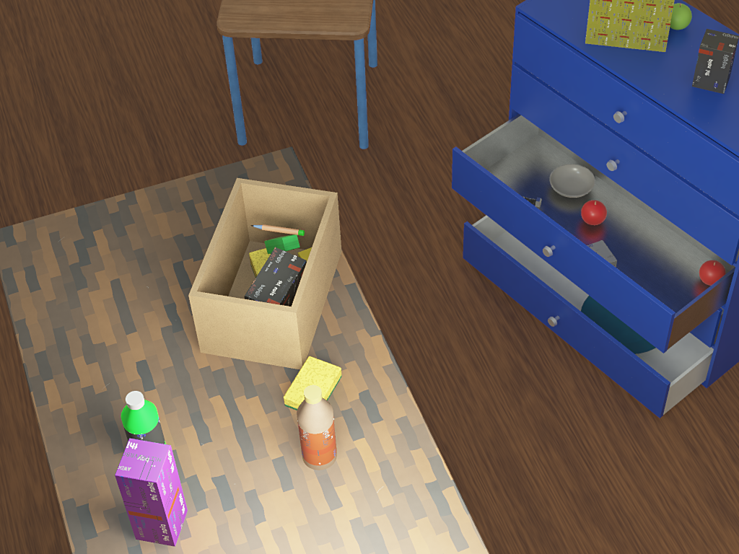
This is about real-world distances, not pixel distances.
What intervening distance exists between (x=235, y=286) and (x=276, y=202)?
0.185 meters

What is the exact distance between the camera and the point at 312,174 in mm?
4129

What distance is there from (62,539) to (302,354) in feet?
3.819

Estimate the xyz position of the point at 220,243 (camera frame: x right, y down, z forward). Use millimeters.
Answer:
(-279, -63, 2540)

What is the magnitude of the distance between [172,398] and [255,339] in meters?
0.188

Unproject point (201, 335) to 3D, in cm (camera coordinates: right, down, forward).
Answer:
(-31.2, 10.9, 252.3)

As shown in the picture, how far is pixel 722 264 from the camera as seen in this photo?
11.157 feet

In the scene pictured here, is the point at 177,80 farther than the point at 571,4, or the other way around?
the point at 177,80

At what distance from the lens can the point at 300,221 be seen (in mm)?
2658

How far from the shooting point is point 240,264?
2.701m

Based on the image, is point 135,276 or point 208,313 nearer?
point 208,313

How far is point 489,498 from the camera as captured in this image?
11.085 ft

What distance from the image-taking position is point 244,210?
2.666 m

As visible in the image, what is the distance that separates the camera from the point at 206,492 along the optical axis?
7.766 feet

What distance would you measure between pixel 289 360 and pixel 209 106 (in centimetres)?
198.7

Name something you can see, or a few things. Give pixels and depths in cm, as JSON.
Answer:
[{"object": "bottle", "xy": [316, 430], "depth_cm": 229.3}, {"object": "box", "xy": [151, 492], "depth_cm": 217.1}]

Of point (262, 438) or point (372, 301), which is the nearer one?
point (262, 438)

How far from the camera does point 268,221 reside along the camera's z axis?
268.0 cm
